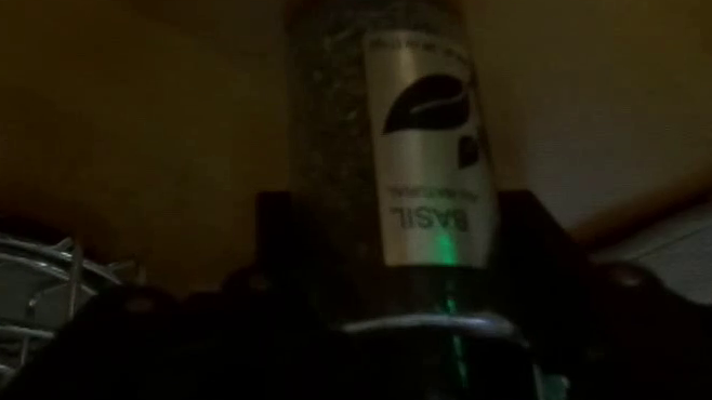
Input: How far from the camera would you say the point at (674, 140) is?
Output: about 23.8 cm
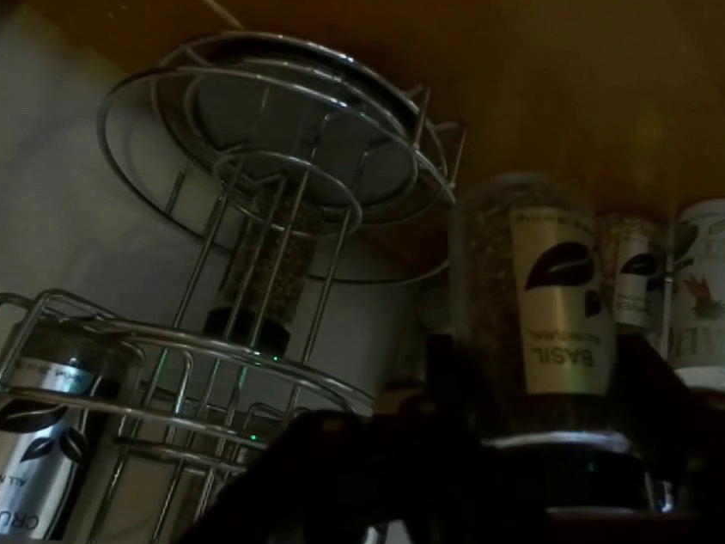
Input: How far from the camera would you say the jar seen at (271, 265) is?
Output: about 34.2 cm
